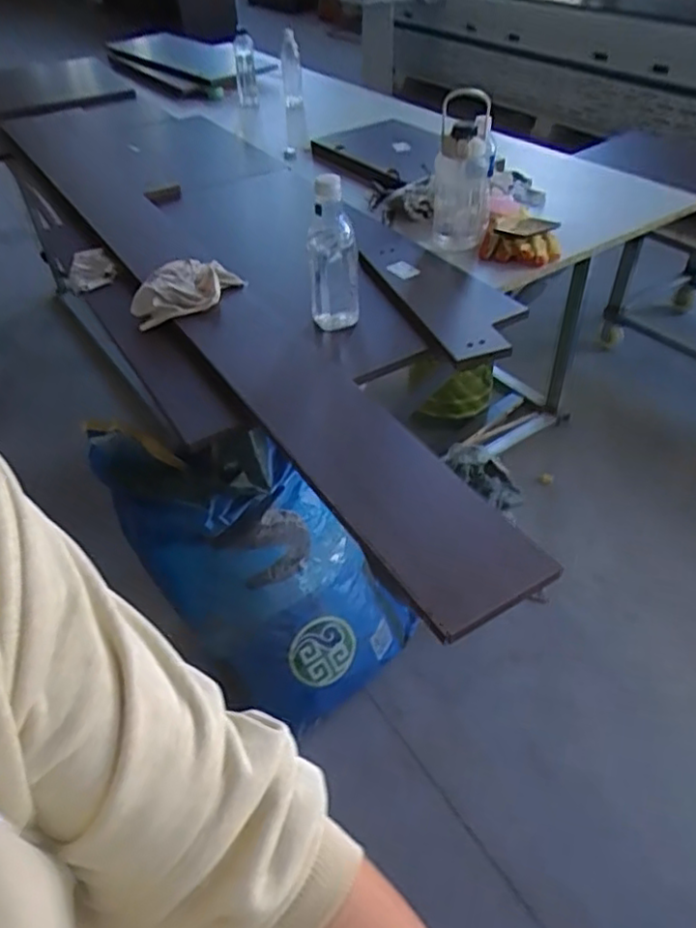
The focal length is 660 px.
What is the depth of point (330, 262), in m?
1.09
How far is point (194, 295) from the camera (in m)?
1.20
